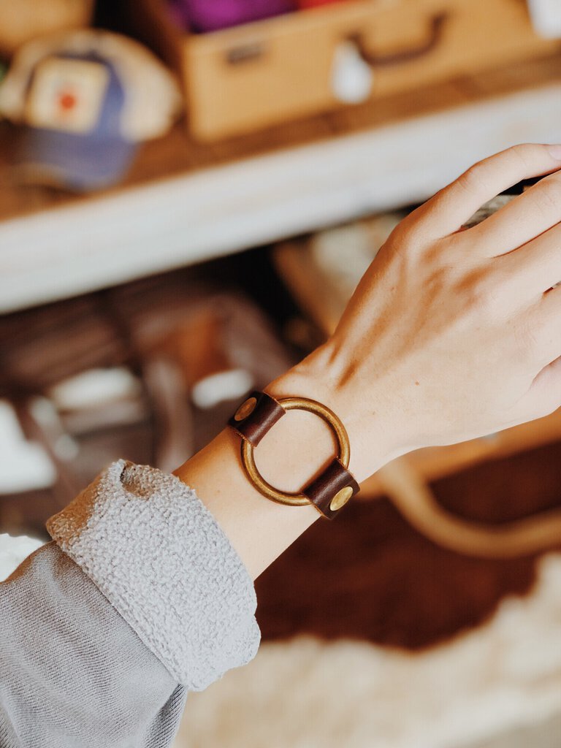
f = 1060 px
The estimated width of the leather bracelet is forty-five millimetres.
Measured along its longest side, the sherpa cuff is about eighty-nine millimetres.
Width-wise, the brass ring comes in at forty-five millimetres.
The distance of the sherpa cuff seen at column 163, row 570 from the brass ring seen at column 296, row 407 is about ninety-three millimetres.
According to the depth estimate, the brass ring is four hundred forty-eight millimetres from the camera.
